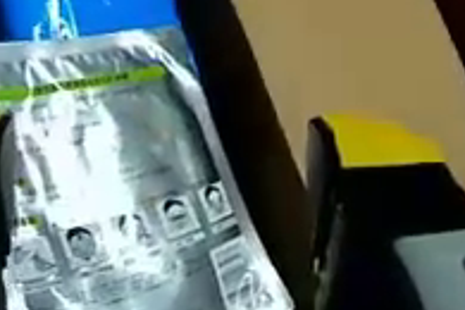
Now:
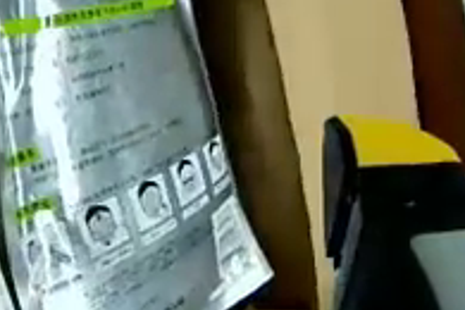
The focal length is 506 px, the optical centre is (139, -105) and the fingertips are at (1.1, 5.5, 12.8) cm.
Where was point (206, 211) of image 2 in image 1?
[202, 247]
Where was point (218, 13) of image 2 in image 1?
[230, 82]
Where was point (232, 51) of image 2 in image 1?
[235, 110]
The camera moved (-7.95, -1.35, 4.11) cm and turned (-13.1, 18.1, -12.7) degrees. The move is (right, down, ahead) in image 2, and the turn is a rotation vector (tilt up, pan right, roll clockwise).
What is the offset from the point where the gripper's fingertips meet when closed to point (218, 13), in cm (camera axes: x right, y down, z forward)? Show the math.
In image 1: (230, 82)
Lens distortion: significant, but it mostly cancels in the depth
Without the rotation = (230, 82) rotated by (13.1, -18.1, 12.7) degrees = (40, -44)
Disparity in x = 40 - 218 = -178 px
Pixels from centre = 40 - 139 = -99 px
Depth = (focal length * move right - pixels from centre * move ahead) / disparity = (506 * (-7.95) - (-99) * 4.11) / (-178) = (-4022.7 - (-406.89)) / (-178) = -3615.81 / (-178) = 20.3 cm
Right of the camera ≈ 3.3 cm
Down from the camera ≈ 4.9 cm
From the fingertips = (right, down, depth) - fingertips = (3.3, 4.9, 20.3) - (1.1, 5.5, 12.8) = (2.2, -0.6, 7.5) cm
Would closing now pinch that exact spot? no
